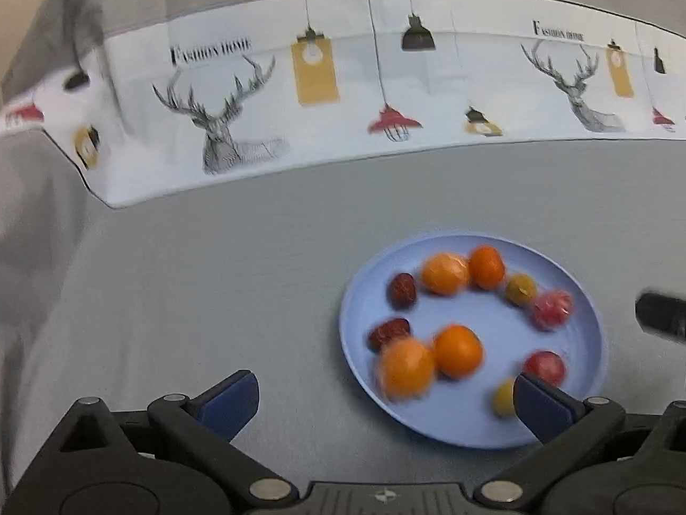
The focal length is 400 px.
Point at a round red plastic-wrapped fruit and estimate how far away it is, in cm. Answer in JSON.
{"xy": [551, 309], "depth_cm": 28.9}
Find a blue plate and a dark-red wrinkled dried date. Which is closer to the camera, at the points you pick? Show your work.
Blue plate: at (454, 414), depth ≈ 24.8 cm
Dark-red wrinkled dried date: at (398, 328), depth ≈ 28.4 cm
Depths: 24.8 < 28.4
Closer to the camera: blue plate
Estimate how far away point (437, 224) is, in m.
0.406
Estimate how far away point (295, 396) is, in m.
0.264
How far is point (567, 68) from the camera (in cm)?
62.0
